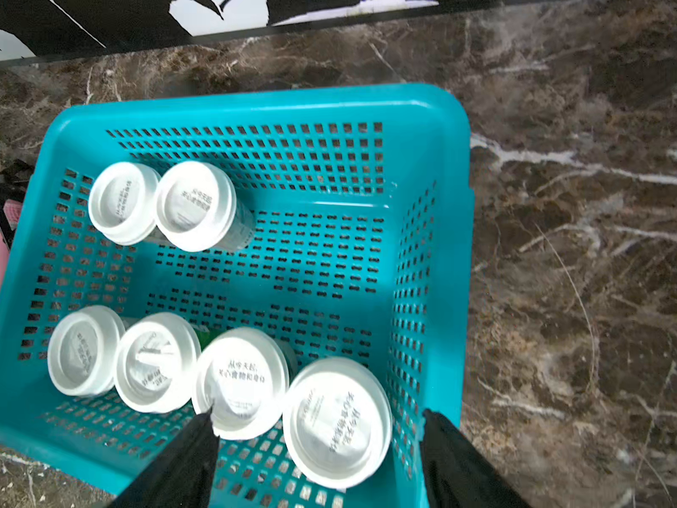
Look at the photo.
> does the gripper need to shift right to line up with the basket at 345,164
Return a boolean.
true
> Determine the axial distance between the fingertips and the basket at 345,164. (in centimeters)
approx. 18.2 centimeters
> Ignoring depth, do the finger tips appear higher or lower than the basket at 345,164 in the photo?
lower
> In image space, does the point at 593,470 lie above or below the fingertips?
below
